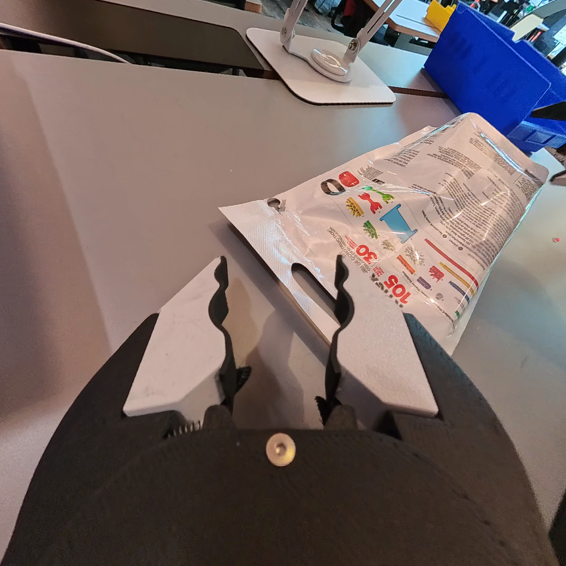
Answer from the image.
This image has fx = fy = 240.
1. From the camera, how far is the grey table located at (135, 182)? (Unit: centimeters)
18.2
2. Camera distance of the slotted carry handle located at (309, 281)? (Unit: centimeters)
19.3
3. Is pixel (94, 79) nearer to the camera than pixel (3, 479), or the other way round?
pixel (3, 479)
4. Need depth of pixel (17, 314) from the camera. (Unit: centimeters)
12.4
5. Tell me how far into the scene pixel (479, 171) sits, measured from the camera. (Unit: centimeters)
23.3
